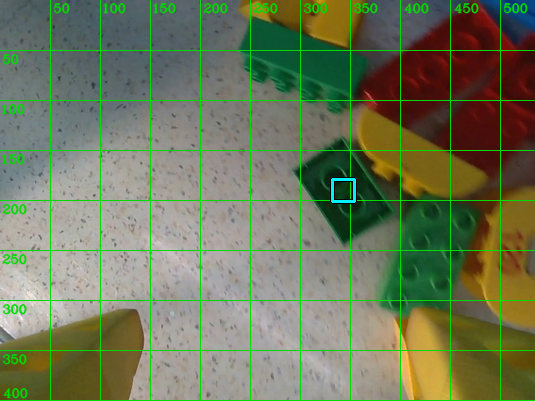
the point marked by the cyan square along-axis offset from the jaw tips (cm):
9
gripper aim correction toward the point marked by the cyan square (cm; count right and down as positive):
[4, 0]
